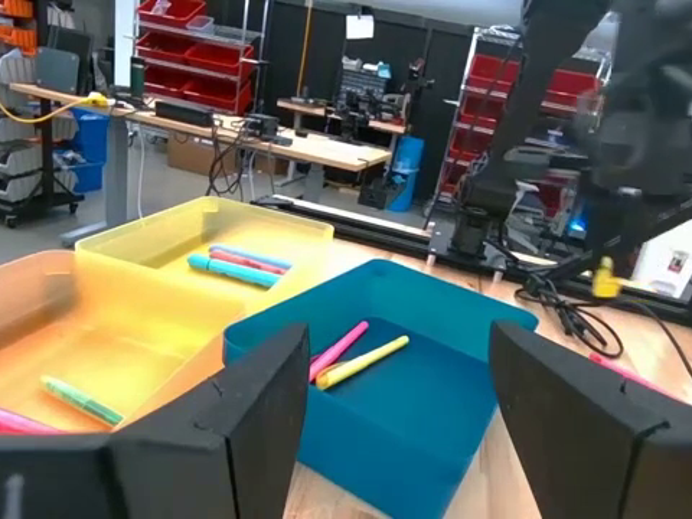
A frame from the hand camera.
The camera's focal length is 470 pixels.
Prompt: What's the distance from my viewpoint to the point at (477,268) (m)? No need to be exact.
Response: 0.74 metres

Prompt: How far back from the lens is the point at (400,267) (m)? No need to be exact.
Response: 0.52 metres

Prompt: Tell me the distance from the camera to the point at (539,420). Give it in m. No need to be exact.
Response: 0.08 metres

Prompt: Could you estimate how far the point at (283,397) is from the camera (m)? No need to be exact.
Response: 0.08 metres

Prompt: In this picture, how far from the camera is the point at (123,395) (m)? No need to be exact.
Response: 0.35 metres

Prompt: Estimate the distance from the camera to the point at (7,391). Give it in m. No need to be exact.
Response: 0.34 metres

